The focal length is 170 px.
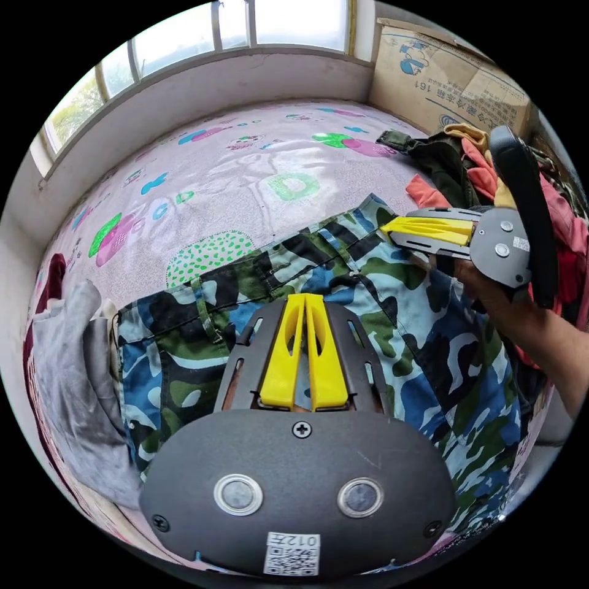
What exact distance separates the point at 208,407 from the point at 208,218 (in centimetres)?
28.9

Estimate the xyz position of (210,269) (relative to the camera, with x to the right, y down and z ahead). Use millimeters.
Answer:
(-121, -43, 222)

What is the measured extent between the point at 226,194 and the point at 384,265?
12.24 inches

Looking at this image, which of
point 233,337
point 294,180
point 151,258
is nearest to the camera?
point 233,337

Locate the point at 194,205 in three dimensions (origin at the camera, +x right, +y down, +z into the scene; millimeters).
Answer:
(-204, -185, 277)

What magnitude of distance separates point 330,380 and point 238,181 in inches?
15.30

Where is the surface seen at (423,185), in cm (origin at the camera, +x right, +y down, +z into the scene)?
(28.4, -25.4, 27.2)

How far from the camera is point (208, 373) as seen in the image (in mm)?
159

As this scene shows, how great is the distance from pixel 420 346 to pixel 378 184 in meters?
0.339

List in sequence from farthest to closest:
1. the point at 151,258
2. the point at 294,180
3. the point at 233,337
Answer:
the point at 294,180 > the point at 151,258 > the point at 233,337

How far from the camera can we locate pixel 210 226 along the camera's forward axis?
254 mm

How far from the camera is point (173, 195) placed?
298 millimetres

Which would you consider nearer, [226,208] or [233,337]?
[233,337]

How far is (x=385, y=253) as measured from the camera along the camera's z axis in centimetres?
21.9

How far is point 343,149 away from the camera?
36.8cm

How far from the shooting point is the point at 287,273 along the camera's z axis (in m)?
0.206

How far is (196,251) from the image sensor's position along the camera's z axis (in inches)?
9.26

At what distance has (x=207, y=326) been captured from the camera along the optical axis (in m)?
0.168

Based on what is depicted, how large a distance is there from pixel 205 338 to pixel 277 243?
15.3cm

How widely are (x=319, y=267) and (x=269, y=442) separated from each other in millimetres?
191

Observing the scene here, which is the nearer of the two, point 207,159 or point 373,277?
point 373,277

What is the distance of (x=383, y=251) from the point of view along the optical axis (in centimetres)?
22.1
